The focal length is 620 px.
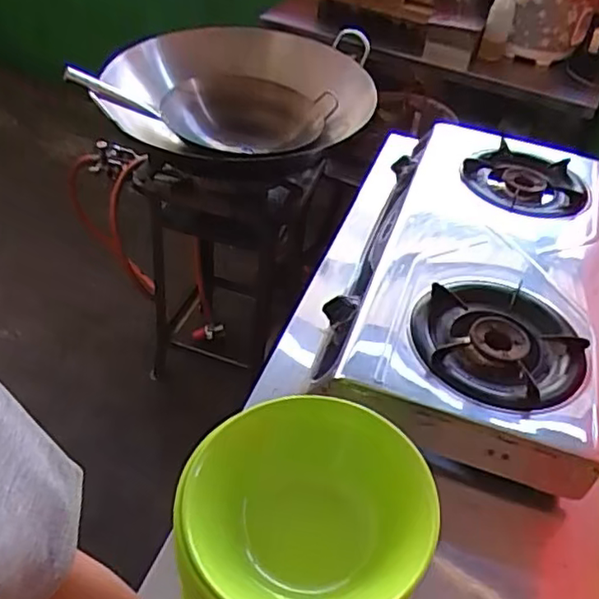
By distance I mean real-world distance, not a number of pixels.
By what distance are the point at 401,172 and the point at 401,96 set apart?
679 mm

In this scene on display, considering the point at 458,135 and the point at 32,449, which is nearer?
the point at 32,449

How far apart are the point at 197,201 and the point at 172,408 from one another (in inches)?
35.34

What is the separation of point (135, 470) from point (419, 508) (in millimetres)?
1868

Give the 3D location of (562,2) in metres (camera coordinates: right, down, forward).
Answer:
(0.765, -0.863, 1.817)

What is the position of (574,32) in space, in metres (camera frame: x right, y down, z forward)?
(0.835, -0.810, 1.894)

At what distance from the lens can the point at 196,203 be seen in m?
1.385

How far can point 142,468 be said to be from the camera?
2133 millimetres

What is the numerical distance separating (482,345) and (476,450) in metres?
0.138

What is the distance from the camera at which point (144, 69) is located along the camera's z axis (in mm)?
1442

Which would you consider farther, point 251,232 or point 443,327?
point 251,232

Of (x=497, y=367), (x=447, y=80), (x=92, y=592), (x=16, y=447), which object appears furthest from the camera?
(x=447, y=80)

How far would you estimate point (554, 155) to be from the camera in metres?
1.231

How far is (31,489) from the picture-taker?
38.0 cm

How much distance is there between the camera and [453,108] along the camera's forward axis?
75.11 inches

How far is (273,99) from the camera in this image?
1.530 metres

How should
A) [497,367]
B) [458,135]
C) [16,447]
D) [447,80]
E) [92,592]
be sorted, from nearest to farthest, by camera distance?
[16,447] → [92,592] → [497,367] → [458,135] → [447,80]

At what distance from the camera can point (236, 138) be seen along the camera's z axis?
1582 mm

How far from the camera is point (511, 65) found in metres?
1.935

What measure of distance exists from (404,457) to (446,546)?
1.054 ft

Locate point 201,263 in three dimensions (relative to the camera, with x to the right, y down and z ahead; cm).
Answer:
(-29.9, -11.0, 191.8)

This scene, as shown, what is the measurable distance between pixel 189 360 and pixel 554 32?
146.3 centimetres
